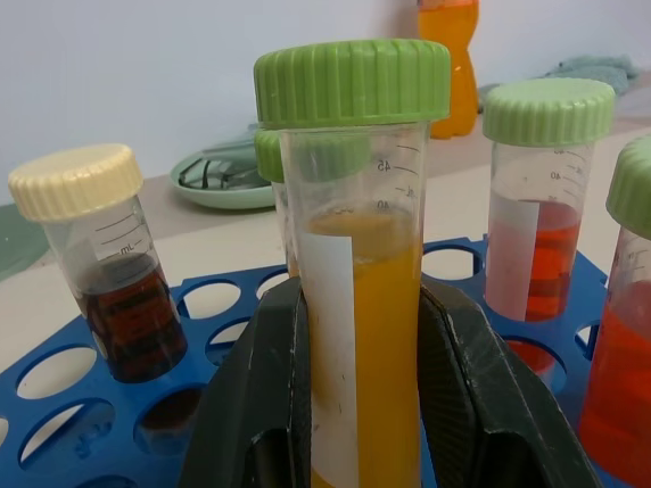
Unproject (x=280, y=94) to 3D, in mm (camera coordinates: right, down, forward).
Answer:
(-7, -24, 73)

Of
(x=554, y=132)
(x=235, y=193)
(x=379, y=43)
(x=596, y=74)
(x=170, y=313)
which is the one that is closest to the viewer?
(x=379, y=43)

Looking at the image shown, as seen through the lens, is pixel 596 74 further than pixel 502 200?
Yes

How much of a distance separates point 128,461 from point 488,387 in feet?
0.332

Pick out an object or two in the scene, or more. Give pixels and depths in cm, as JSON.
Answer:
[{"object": "yellow test tube", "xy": [365, 354], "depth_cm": 8.3}, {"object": "dark tube", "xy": [124, 308], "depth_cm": 13.5}]

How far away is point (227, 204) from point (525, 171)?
0.953ft

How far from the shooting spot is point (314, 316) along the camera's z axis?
0.085m

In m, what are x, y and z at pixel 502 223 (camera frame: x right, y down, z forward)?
(0.056, -0.007, 0.144)

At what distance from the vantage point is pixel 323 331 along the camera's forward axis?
0.084 meters

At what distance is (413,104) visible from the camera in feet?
0.233

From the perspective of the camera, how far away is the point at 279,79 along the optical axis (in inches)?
2.84

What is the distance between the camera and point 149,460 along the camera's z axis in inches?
4.60

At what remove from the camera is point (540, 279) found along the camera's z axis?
0.142m

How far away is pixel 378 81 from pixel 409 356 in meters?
0.050

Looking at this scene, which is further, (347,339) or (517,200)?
(517,200)

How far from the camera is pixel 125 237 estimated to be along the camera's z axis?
128mm

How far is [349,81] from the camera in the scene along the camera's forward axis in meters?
0.068
